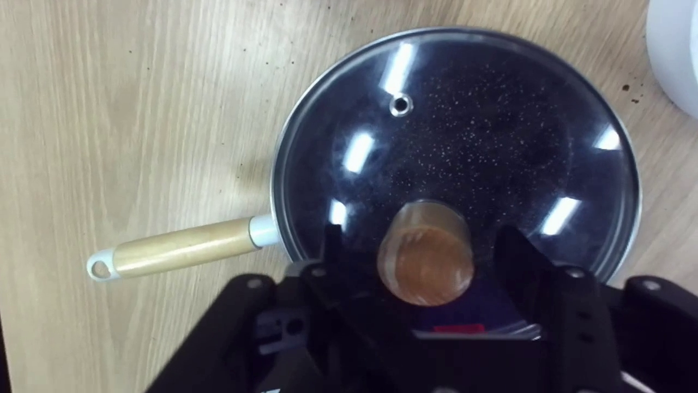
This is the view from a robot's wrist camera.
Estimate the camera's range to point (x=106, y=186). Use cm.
35.9 cm

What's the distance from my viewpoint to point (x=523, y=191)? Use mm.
175 mm

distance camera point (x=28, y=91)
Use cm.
33.8 cm

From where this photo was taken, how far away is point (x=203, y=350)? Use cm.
8.9 cm

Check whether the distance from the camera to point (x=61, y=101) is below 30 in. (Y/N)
Y

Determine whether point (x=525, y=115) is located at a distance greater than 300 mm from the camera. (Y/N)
N

